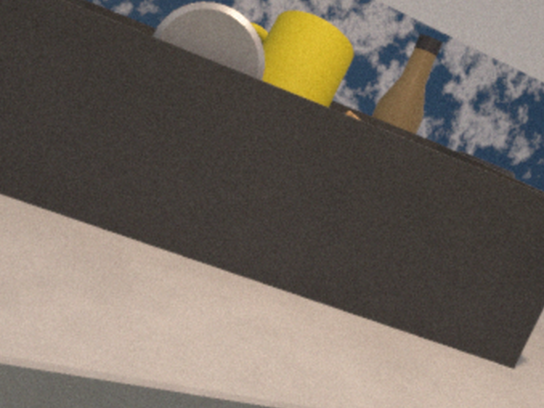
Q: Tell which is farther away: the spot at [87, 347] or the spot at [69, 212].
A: spot at [69, 212]
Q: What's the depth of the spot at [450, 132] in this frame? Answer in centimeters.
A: 151.3
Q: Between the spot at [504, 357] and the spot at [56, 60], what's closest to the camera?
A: spot at [56, 60]
